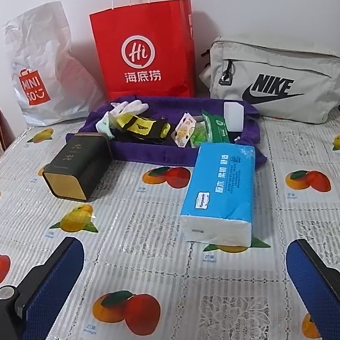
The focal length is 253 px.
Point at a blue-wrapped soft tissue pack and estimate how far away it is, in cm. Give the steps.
Pixel: (221, 193)
Edges: (184, 195), (252, 196)
Apparent size = √((252 - 184)² + (196 - 195)²) = 68 px
Physical size ≈ 8.7 cm
Depth = focal length × physical size / apparent size = 253 × 8.7 / 68 = 32.4 cm
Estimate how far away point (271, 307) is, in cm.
24.8
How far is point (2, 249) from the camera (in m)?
0.329
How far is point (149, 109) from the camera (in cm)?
62.5
